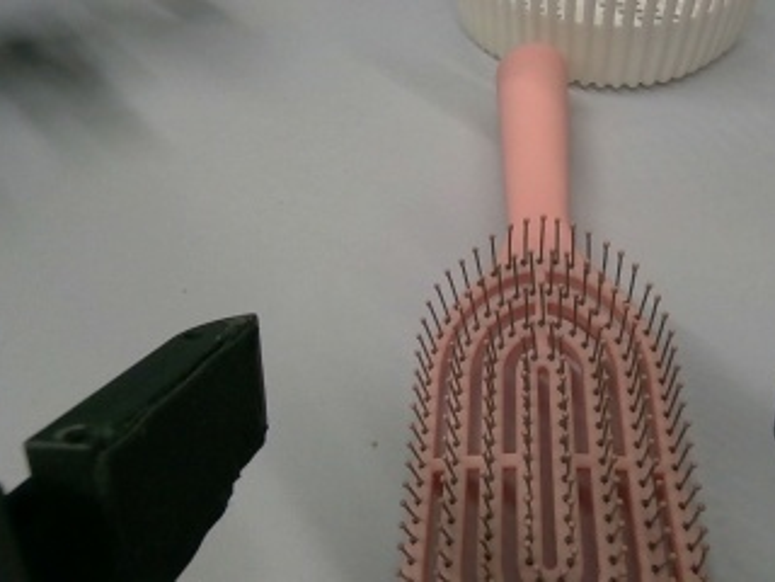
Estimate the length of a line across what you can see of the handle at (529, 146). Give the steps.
True size ≈ 2.2 cm
Endpoints: (501, 147), (564, 145)
Size in the image = sqrt((564 - 501)^2 + (147 - 145)^2) = 63 px
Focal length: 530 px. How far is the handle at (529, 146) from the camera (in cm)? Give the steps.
Distance = focal length * true size / size in the image = 530 * 2.2 / 63 = 18.5 cm
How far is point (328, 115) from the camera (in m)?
0.250
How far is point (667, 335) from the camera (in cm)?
16.3
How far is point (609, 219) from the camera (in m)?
0.193
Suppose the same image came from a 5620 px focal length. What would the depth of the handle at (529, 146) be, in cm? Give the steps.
Distance = focal length * true size / size in the image = 5620 * 2.2 / 63 = 196.3 cm
